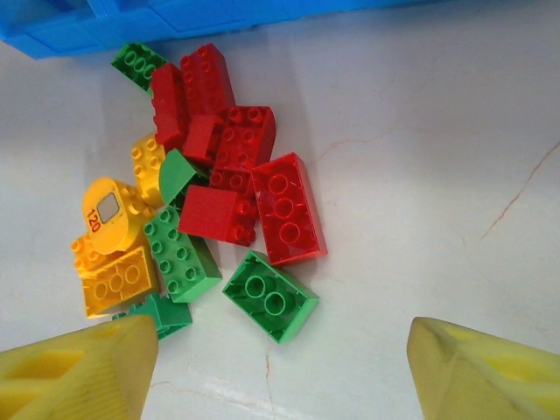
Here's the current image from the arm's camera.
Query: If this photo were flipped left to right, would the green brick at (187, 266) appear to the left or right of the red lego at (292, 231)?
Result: right
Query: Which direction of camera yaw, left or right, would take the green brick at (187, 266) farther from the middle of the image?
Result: right
